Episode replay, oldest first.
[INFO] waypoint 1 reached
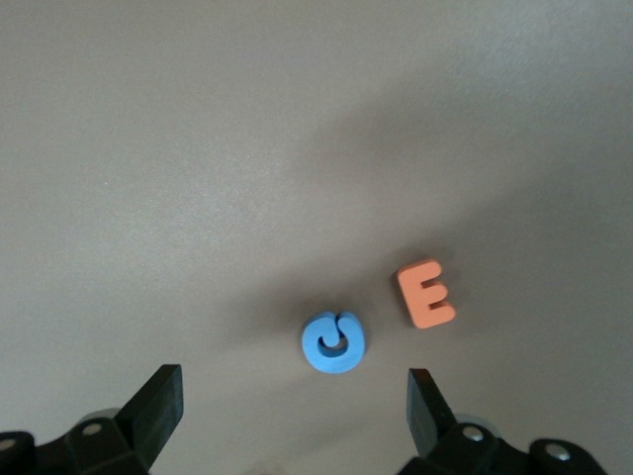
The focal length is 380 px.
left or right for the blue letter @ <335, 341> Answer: Hmm, right.
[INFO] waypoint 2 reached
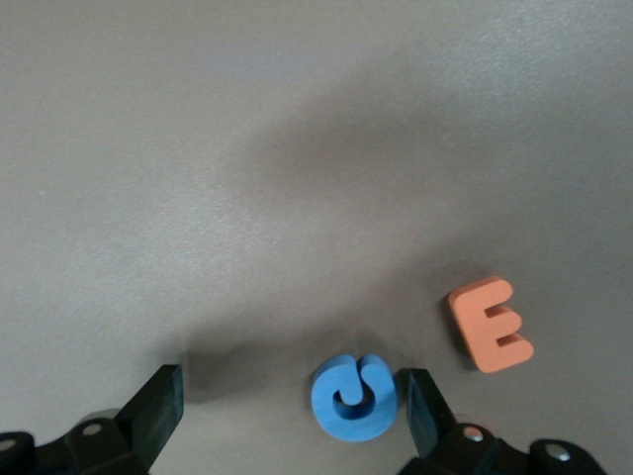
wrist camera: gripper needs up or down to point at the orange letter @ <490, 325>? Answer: The answer is up.
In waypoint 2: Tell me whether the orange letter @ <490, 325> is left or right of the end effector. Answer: For the orange letter @ <490, 325>, it's right.
